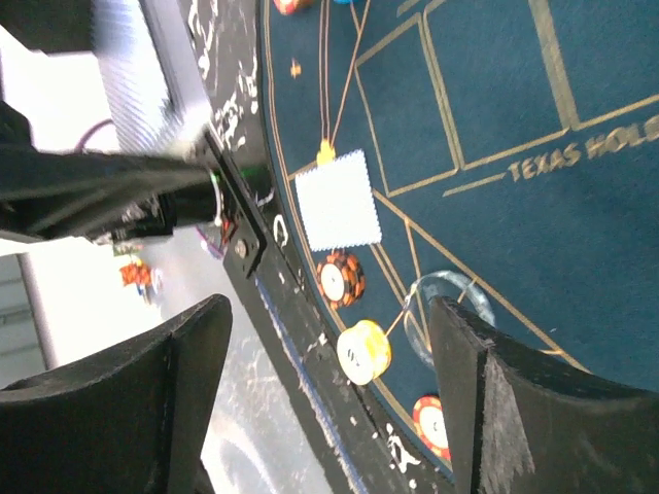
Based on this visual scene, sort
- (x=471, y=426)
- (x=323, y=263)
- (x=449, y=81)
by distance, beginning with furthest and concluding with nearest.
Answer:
(x=323, y=263) > (x=449, y=81) > (x=471, y=426)

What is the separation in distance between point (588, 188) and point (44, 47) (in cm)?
25.5

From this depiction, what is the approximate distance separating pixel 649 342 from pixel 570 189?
0.235 feet

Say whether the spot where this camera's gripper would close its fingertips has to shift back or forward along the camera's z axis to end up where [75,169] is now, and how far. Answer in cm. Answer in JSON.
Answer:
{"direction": "forward", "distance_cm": 2.0}

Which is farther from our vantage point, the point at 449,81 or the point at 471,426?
the point at 449,81

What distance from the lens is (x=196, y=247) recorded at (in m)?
0.635

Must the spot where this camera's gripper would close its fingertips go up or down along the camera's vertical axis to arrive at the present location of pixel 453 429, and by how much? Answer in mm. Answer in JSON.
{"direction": "down", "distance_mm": 30}

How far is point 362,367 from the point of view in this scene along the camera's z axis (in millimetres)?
321

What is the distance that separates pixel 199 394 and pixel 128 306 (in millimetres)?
1117

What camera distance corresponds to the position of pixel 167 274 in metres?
0.785

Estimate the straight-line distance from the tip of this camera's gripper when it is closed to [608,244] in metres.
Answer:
0.126

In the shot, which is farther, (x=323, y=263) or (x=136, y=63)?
(x=323, y=263)

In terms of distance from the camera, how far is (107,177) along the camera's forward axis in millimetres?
178

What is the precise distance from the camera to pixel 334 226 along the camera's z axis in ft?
1.130

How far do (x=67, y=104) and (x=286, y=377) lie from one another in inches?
21.09

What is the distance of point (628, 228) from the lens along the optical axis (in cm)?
17.6

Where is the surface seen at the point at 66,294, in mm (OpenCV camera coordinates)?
(-1087, 198, 1886)

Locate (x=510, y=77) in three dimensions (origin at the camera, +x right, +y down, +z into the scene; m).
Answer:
(0.086, -0.080, 0.207)

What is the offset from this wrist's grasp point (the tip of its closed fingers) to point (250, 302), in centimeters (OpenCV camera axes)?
(-8.9, 4.4, 36.4)

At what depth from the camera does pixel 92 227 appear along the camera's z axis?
0.216m

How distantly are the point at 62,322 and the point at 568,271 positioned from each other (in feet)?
7.373

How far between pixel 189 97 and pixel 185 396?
0.105m

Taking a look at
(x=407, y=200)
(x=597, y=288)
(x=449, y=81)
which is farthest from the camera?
(x=407, y=200)

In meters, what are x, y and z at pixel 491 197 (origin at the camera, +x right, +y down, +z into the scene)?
(0.084, -0.026, 0.228)

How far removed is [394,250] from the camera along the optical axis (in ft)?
0.972

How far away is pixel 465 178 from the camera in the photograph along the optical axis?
0.239 metres

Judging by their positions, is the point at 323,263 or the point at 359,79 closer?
the point at 359,79
